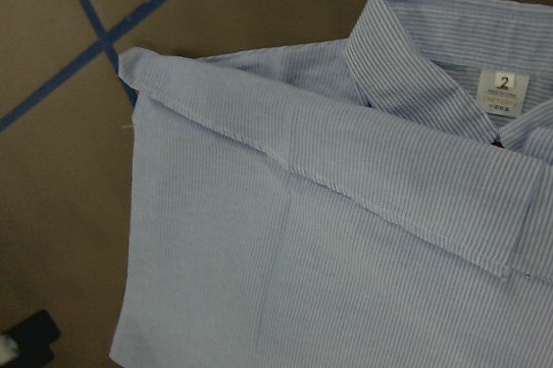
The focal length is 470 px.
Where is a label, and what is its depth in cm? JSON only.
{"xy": [502, 89], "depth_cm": 25.9}
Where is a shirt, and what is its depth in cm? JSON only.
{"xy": [337, 239], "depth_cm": 31.3}
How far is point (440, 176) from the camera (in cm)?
26.2
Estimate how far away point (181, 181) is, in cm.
36.5
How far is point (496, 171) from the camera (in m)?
0.250
